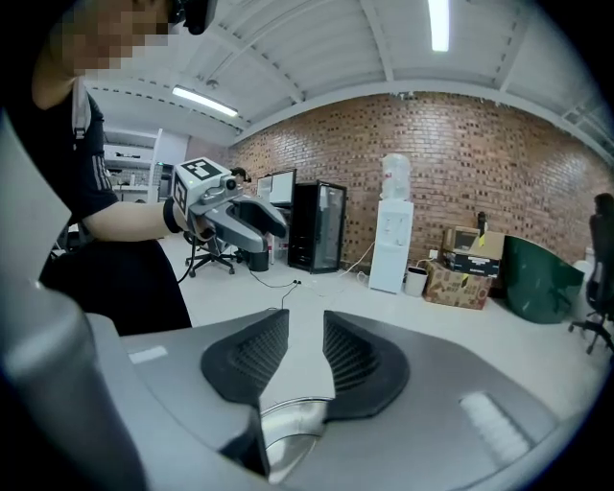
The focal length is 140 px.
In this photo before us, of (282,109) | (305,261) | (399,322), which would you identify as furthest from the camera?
(282,109)

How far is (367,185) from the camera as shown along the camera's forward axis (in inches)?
63.05

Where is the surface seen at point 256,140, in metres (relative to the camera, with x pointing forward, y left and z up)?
(2.529, 1.038, 2.050)

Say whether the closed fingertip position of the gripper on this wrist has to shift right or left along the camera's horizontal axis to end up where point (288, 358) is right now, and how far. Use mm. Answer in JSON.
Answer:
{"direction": "left", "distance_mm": 78}

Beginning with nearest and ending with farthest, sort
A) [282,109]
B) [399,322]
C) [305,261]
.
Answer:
[399,322], [305,261], [282,109]

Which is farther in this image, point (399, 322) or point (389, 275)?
point (389, 275)

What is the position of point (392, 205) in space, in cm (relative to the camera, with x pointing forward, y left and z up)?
(114.1, -74.7, 30.5)

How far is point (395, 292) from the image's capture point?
1.186 meters

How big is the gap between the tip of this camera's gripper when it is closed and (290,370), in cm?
61.2

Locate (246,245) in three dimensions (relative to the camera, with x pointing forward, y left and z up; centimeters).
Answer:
(17.6, 7.8, -0.6)

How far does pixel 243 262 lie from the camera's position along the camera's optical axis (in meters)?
1.797

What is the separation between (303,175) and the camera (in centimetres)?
204.1

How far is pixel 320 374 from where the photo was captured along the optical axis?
46.4cm

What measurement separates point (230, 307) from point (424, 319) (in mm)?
1350

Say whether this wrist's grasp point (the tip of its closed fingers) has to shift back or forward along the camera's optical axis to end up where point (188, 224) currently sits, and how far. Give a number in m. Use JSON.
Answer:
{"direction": "forward", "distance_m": 0.083}

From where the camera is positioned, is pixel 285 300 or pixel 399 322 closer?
pixel 399 322

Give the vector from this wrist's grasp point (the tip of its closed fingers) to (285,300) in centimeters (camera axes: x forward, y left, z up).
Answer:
(92.8, 15.8, -39.9)

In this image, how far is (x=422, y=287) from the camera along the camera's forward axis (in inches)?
43.50

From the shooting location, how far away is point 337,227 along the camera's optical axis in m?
1.715

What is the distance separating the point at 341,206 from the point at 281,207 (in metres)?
0.758

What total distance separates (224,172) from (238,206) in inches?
2.67

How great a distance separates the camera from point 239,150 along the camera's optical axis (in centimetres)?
285.2

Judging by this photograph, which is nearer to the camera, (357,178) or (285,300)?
(285,300)

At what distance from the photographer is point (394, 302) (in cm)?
103.9

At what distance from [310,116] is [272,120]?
34.41 inches

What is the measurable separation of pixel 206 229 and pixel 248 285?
1.147m

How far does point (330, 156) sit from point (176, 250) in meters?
2.842
